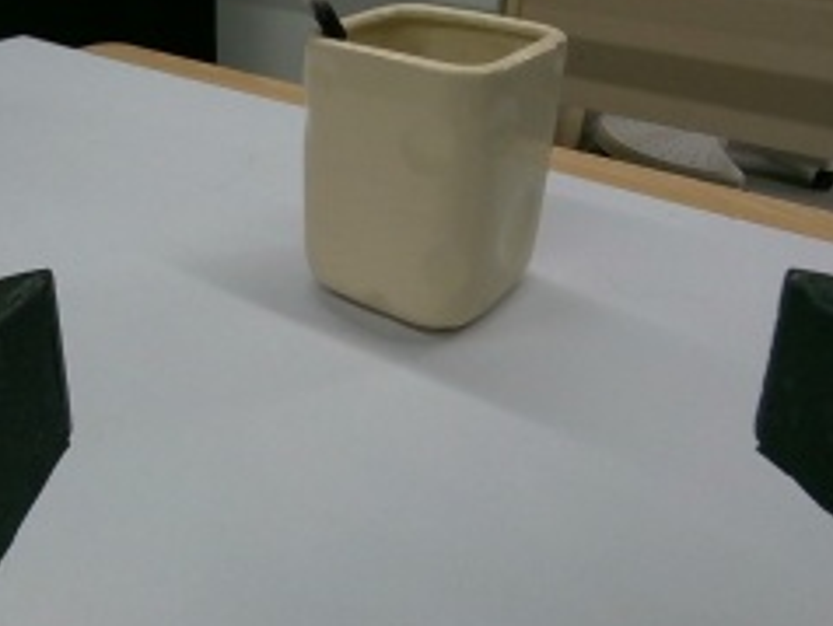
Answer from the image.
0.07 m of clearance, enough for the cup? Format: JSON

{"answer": false}

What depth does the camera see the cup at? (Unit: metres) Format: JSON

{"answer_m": 0.260}

